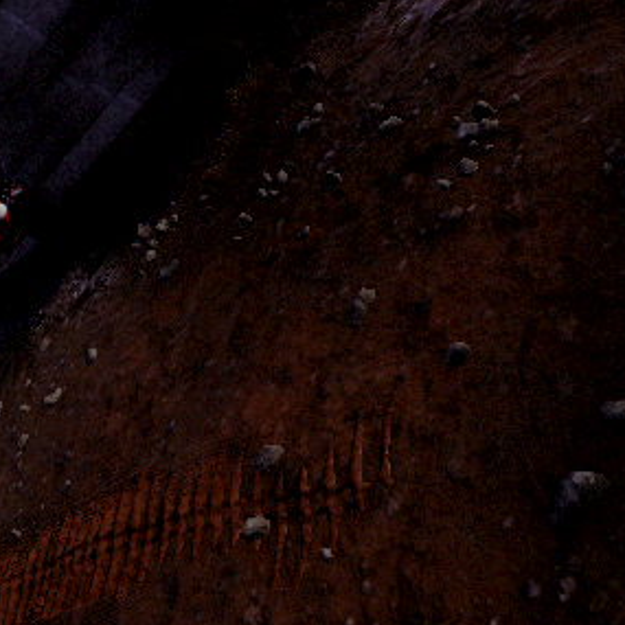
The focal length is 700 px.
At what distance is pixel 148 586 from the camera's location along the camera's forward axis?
3.34 meters

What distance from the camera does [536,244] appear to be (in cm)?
279

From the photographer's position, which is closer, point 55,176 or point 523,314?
point 523,314

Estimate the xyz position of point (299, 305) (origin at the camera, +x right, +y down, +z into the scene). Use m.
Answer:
(-0.07, -0.03, 3.98)

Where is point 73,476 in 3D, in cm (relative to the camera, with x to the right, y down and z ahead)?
(-180, 125, 526)

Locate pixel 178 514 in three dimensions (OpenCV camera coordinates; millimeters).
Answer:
(-668, 1018, 3483)

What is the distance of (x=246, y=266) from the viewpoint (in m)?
4.87

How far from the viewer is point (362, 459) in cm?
280

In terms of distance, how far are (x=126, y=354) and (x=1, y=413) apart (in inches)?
108

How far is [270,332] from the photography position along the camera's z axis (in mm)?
4032

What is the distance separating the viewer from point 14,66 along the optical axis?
8.46m

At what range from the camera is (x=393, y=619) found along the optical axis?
226 cm

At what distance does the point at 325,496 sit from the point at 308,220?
2168 mm

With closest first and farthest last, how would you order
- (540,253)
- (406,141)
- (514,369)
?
1. (514,369)
2. (540,253)
3. (406,141)

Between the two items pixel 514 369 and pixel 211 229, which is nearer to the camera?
pixel 514 369

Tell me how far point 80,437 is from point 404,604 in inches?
157

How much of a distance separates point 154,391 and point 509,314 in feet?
10.1

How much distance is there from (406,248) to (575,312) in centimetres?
115

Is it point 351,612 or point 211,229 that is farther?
point 211,229

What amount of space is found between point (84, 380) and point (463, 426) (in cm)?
457

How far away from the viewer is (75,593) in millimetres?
3863

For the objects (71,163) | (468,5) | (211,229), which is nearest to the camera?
(468,5)

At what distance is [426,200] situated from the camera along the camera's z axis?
3569 mm
